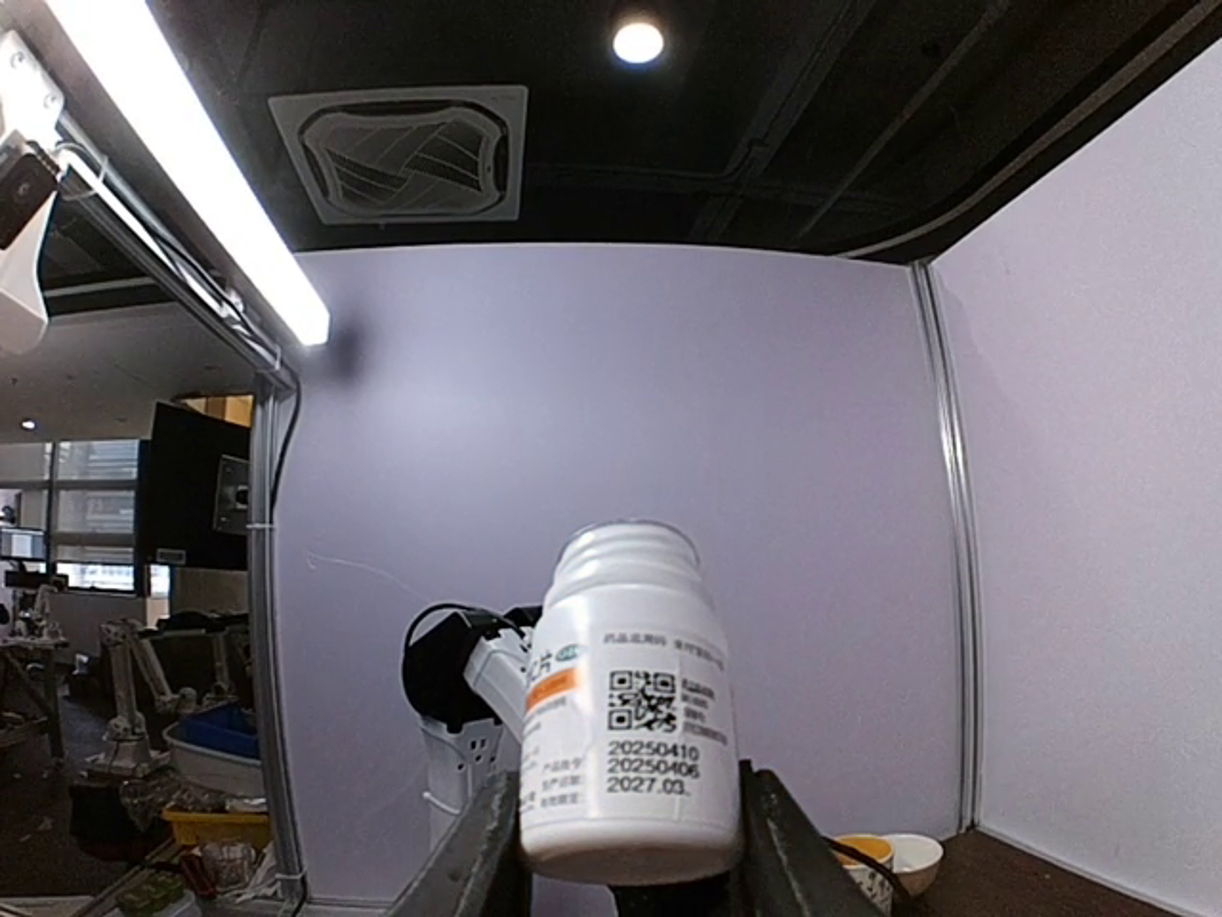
Estimate the distance between the camera and the QR code. Measure in centimeters. Digits only. Answer: 8.2
How wide should I open the fingers to get around the white bottle? Measure in centimeters. Digits only. Answer: 2.9
Give the 3D distance separating the QR code located at <642, 696> and the white bottle located at <631, 755>. Measure in centimeters. Digits only. Answer: 0.9
please estimate depth for the white bottle
Measure in centimeters. Digits only. Answer: 7.5
